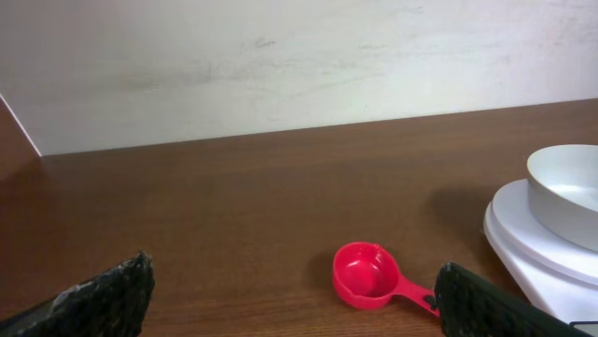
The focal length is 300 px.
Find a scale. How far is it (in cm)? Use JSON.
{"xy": [551, 265], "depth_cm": 25.0}
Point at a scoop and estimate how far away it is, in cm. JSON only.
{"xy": [368, 279], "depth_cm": 28.5}
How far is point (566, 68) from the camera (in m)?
0.58
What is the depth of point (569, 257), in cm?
24.8
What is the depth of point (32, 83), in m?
0.58
